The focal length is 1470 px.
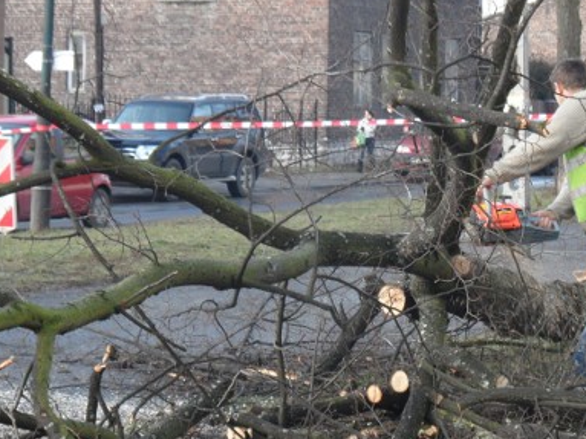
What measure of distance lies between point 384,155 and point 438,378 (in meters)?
1.46

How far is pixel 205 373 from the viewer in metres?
6.56

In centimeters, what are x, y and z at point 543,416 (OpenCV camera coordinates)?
(99, 78, 582)

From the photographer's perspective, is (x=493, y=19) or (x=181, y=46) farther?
(x=181, y=46)

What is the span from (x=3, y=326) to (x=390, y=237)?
2592mm

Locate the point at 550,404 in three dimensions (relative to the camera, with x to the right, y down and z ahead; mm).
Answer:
(986, 710, 5639)

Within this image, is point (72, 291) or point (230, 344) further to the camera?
point (72, 291)

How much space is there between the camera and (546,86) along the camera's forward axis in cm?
761

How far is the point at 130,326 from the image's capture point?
969 cm

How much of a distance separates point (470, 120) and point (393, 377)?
1.23m

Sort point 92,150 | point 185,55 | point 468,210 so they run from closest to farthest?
point 92,150, point 468,210, point 185,55

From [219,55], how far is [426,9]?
31.5 m

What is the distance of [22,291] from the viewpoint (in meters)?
11.3

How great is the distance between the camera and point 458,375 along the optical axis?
614 cm

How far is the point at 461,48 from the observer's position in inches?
311

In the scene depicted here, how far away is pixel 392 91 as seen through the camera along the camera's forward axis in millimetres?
6827

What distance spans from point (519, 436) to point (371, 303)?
4.55 ft

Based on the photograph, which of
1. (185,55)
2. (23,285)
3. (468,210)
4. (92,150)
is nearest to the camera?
(92,150)

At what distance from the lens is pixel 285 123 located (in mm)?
7944

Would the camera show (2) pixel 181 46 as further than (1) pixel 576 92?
Yes

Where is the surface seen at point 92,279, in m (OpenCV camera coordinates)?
(-1.65, 0.49, 12.24)

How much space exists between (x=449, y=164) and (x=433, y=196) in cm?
38

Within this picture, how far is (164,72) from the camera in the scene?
39320 mm
